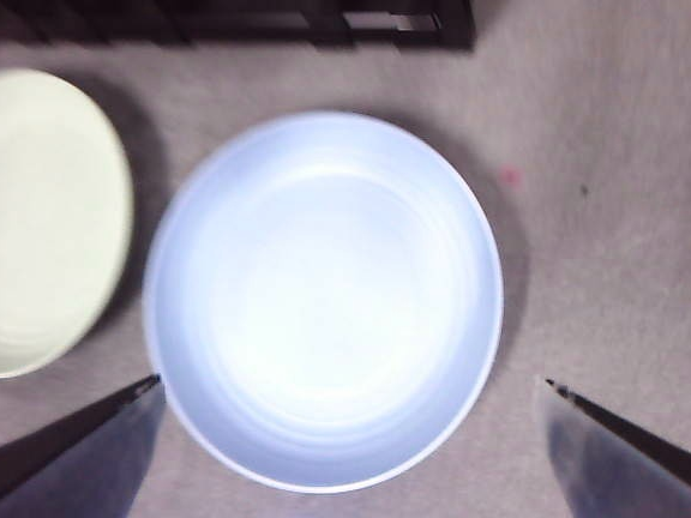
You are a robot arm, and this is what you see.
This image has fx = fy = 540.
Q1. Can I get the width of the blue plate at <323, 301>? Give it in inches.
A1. Around 7.9 in across.

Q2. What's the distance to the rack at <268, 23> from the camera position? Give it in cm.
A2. Approximately 31.1 cm.

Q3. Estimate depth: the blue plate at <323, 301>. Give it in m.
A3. Its depth is about 0.309 m.

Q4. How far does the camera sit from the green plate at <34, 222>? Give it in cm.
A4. Depth: 37.0 cm.

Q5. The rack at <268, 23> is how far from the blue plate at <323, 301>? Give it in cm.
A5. About 16.3 cm.

